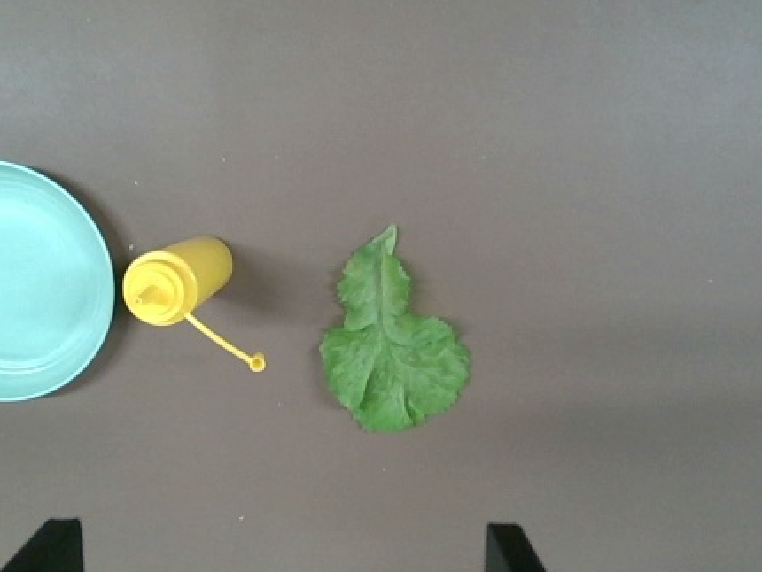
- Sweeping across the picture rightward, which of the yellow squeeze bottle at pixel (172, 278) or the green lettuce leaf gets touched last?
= the green lettuce leaf
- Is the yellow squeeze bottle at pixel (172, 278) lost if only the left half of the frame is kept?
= no
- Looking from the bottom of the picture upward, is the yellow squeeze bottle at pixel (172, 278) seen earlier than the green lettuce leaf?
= no
